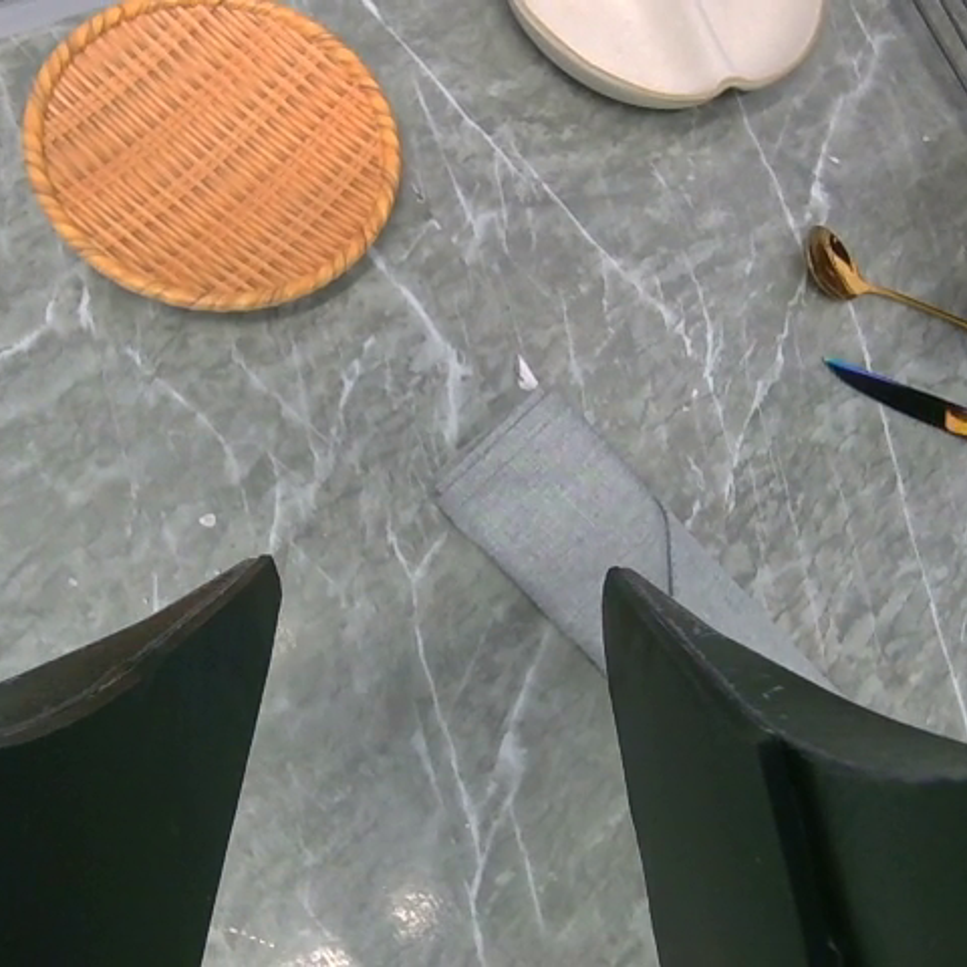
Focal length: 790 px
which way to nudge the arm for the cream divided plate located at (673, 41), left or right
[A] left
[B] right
B

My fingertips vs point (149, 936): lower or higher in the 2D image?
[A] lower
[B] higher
B

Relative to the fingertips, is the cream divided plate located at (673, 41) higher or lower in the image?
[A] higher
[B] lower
A

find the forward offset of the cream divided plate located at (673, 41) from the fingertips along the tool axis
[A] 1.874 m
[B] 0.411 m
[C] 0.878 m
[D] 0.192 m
B

